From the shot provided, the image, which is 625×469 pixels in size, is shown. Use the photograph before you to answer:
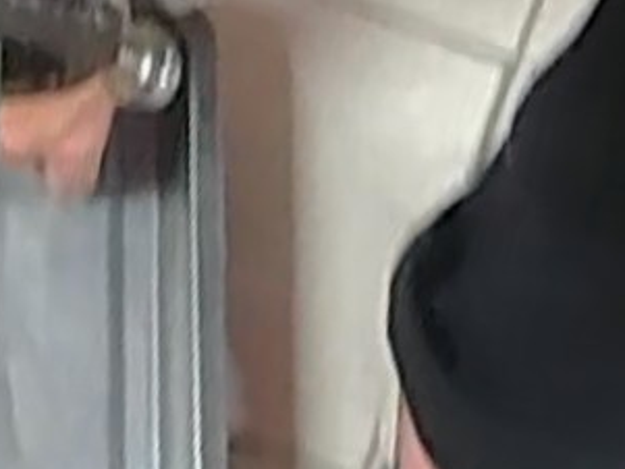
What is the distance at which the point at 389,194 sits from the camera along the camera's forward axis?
0.695 metres

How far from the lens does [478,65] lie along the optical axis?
714mm

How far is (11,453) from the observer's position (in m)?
0.637

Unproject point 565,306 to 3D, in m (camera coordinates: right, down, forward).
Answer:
(0.074, 0.022, 0.483)

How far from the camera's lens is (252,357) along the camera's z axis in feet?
2.209

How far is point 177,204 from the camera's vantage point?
66.2 centimetres

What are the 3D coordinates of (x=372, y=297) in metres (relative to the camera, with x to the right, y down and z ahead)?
(0.025, 0.027, 0.679)

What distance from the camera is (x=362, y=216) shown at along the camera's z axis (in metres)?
0.692

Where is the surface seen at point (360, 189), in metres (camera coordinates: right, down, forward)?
(0.020, -0.019, 0.696)

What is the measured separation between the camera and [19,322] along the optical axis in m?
0.652

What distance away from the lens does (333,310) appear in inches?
26.72

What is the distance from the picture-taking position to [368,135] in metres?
0.703
